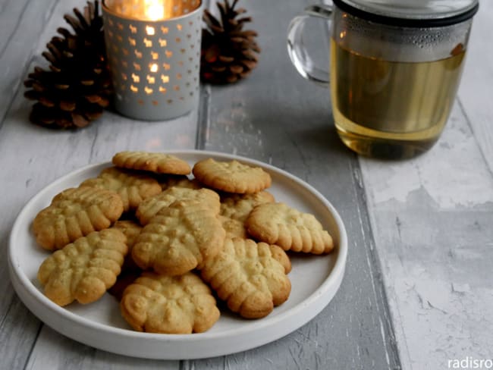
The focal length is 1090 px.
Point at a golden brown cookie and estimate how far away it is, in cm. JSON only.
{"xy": [169, 304], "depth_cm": 62.3}
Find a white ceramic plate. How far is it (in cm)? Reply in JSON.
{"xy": [229, 326], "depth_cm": 63.3}
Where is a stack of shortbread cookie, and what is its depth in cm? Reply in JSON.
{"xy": [174, 240], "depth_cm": 64.1}
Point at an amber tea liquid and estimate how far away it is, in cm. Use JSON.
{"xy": [391, 101], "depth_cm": 78.9}
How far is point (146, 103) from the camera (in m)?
0.882
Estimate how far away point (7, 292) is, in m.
0.677
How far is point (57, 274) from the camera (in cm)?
64.0
